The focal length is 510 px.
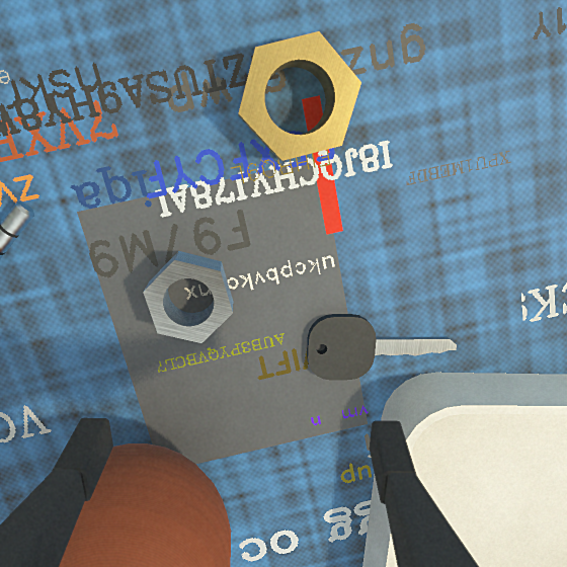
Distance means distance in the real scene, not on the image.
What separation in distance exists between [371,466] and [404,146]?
125 millimetres

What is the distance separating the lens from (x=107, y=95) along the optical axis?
0.522 ft

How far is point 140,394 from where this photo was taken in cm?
18.8

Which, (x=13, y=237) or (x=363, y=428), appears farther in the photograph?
(x=363, y=428)

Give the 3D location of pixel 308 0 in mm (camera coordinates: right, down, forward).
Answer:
(8, -87, 157)

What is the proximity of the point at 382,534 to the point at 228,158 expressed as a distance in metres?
0.150

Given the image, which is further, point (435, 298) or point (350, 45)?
point (435, 298)

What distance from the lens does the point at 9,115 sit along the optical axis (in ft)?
0.519

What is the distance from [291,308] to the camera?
184 millimetres

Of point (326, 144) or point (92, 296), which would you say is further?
point (92, 296)

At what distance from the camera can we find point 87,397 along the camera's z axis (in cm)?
18.6

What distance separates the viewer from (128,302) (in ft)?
0.584

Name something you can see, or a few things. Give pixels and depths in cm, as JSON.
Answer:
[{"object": "nut", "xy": [178, 318], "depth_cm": 17.2}, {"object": "ball", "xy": [151, 514], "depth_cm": 14.5}, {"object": "key", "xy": [359, 346], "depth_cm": 18.7}, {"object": "tray", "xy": [485, 464], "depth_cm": 20.7}]

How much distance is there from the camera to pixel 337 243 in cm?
17.9

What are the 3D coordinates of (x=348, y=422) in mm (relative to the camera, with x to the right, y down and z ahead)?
(25, 54, 199)

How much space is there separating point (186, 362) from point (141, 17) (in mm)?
114

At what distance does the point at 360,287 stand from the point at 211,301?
54 mm

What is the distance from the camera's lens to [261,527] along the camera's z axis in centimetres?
20.9
